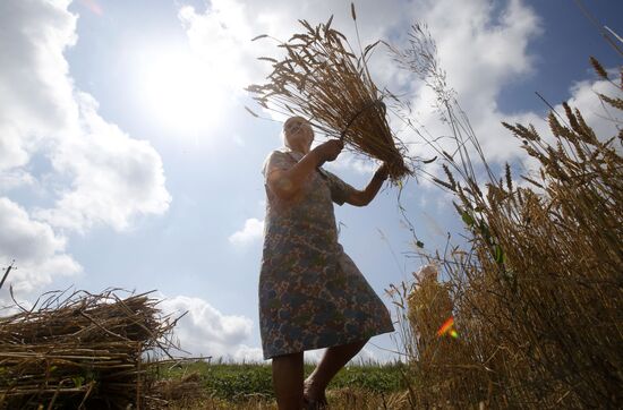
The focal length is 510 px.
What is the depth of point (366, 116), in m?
2.375
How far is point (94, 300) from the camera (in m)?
2.885
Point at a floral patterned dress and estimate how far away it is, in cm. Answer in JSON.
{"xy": [312, 271], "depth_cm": 229.3}
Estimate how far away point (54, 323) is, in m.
2.688
